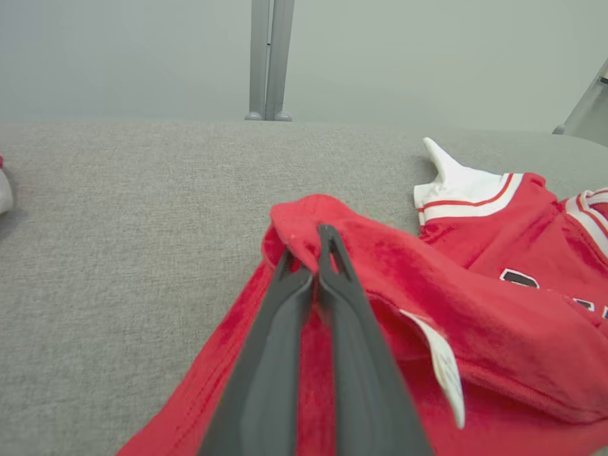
What's the camera depth reading for point <23, 174>? A rough figure will do. Don't use digits.
Answer: Two hundred twenty-seven millimetres.
How much distance separates the camera from point <25, 408>? A rough figure will do. Don't use digits.
Answer: One hundred twenty-six millimetres.
What is the true 3D distance from point <55, 132> to point <538, 145>? A rough figure will do. Don't use digits.
Answer: Five hundred ninety-nine millimetres.
Along the viewing direction, how far away is point <463, 308>? A rough figure will do. Don't use digits.
Answer: One hundred twenty-four millimetres.
What's the distance between point <45, 396> and point <25, 408>? A rough figure will do. Don't use digits.
Answer: Eight millimetres.
Range to point <11, 382>? A rough figure will do. Don't use digits.
Answer: One hundred thirty-one millimetres.
